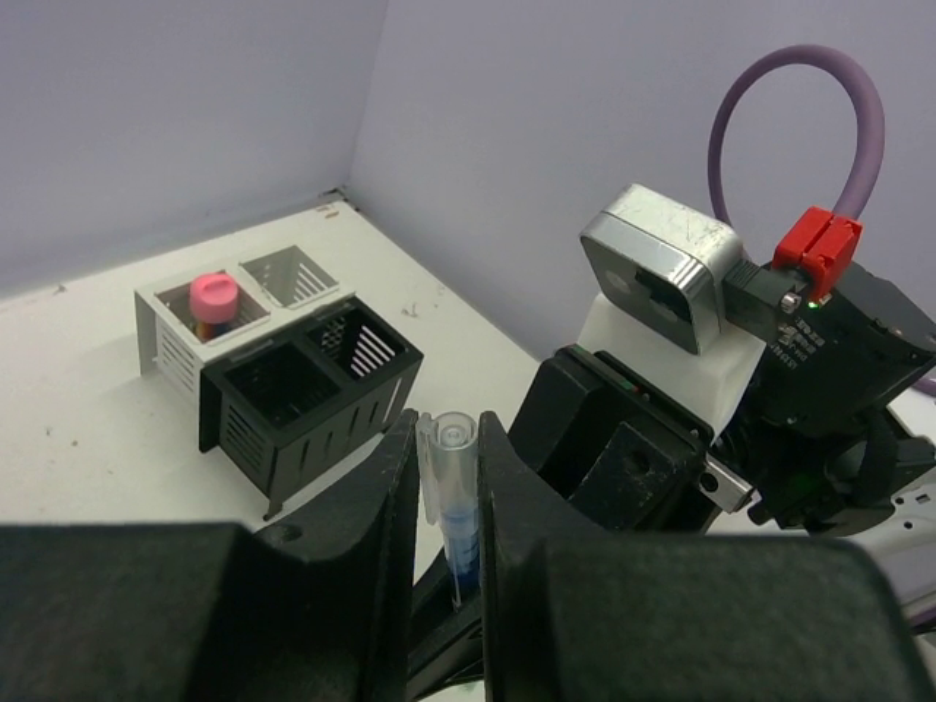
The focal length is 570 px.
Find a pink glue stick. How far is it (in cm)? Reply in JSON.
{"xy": [214, 300], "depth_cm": 53.0}
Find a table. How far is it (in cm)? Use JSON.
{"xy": [88, 439], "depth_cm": 55.2}
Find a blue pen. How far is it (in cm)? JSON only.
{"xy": [451, 505], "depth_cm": 14.6}
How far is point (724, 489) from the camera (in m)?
0.17
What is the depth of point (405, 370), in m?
0.59
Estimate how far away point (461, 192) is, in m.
0.89
